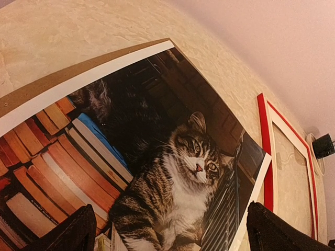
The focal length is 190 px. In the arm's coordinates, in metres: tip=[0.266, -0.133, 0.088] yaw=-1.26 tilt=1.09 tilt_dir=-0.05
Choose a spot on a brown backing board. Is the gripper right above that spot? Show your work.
Brown backing board: pixel (31, 93)
Spot straight below the gripper: (122, 218)
Offset right in the picture ~ -0.111 m
Offset up in the picture ~ 0.101 m
Picture right, in the arm's axes = (cos(yaw), sin(yaw)) = (cos(-1.26), sin(-1.26)) = (0.306, -0.952)
Picture up, in the arm's axes = (-sin(yaw), cos(yaw)) = (0.952, 0.306)
Move = offset right * picture right + offset up * picture up = -0.111 * (0.306, -0.952) + 0.101 * (0.952, 0.306) = (0.062, 0.137) m
Target = tip + move = (0.266, -0.133) + (0.062, 0.137) = (0.328, 0.004) m
Length of the move = sqrt(0.062**2 + 0.137**2) = 0.150 m
Lined up (within 0.02 m)? 0.150 >= 0.02, so no
